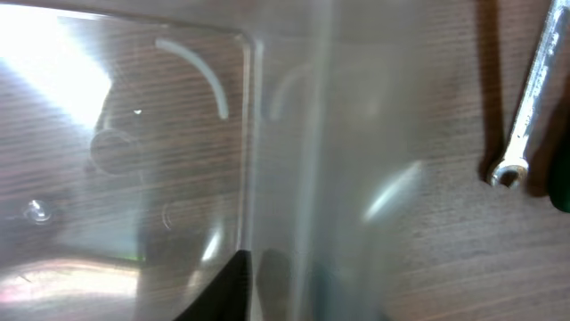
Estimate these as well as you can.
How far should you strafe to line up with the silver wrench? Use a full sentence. To line the gripper up with the silver wrench, it needs to move 4.6 in to the right.
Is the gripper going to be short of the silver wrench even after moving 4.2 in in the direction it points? Nope.
